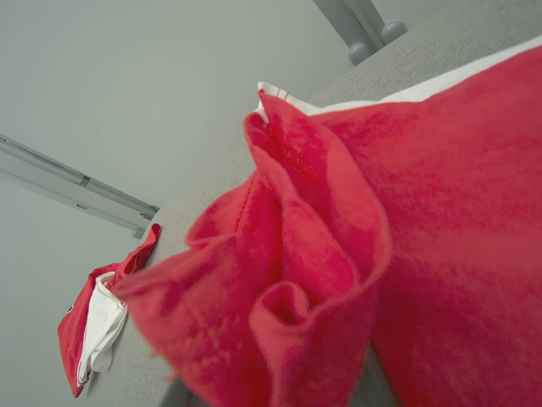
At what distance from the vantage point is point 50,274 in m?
0.91

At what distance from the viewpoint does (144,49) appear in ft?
2.01

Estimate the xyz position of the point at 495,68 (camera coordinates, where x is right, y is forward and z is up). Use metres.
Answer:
(0.136, 0.163, 0.081)

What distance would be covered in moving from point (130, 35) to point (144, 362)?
2.068ft

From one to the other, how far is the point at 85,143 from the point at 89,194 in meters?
0.24

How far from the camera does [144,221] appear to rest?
3.849ft

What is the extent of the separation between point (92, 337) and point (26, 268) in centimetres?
68.5

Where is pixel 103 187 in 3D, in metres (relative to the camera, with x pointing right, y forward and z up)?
(-0.667, 1.099, 0.061)

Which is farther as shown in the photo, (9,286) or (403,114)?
(9,286)

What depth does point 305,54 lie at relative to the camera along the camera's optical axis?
582 mm

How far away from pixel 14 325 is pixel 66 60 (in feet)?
2.53

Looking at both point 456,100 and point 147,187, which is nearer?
point 456,100

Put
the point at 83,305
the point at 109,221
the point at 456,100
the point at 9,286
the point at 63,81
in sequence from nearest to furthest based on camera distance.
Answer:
the point at 456,100, the point at 83,305, the point at 63,81, the point at 9,286, the point at 109,221

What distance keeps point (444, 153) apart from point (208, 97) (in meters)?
0.65

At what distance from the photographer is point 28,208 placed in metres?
0.91

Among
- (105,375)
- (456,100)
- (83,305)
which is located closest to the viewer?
(456,100)

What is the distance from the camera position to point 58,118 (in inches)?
32.45

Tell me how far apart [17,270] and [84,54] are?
2.302ft

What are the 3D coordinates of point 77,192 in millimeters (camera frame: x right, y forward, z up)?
(-724, 1029, 41)

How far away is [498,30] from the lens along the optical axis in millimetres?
184

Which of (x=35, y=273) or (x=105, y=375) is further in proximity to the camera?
(x=35, y=273)

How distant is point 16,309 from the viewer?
81.7 centimetres

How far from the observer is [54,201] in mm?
973
